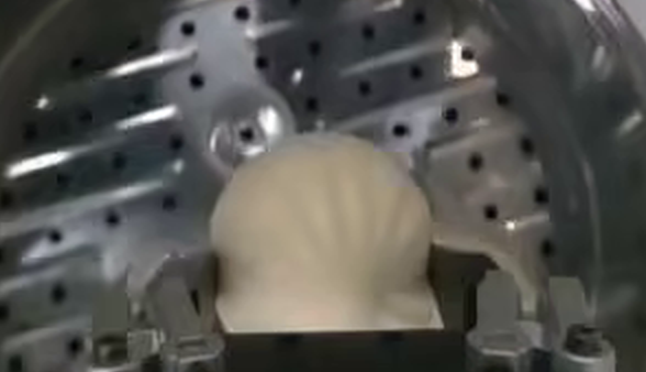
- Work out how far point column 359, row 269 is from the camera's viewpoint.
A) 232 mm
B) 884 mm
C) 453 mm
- A
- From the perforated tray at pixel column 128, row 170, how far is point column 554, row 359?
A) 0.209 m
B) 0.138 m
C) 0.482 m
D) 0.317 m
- A
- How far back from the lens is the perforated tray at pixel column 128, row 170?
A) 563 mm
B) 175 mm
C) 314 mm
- C
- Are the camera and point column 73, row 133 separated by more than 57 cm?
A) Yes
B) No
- B
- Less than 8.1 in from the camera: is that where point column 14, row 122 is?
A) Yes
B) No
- B
